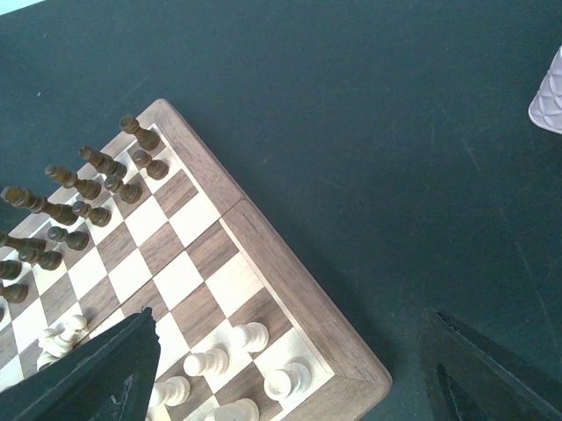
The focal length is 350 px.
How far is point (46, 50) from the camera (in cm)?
46.3
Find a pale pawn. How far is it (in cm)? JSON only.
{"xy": [250, 337], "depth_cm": 18.1}
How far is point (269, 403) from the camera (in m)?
0.184
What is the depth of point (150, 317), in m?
0.092
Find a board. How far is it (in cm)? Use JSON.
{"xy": [191, 253], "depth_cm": 23.4}
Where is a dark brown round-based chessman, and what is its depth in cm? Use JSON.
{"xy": [156, 168], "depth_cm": 26.1}
